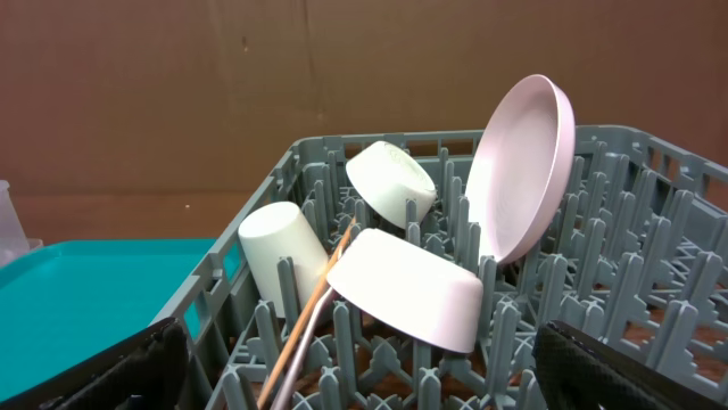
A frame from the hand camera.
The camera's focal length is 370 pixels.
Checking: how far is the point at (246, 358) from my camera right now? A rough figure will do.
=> 299 mm.
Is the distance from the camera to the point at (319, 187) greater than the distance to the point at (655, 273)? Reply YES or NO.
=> YES.
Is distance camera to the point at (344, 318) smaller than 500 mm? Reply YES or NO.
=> YES.
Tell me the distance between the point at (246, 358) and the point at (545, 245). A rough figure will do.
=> 323 mm.
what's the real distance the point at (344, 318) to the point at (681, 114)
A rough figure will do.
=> 593 mm.
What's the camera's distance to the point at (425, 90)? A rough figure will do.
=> 557 mm.
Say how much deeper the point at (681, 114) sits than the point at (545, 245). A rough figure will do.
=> 126 mm.
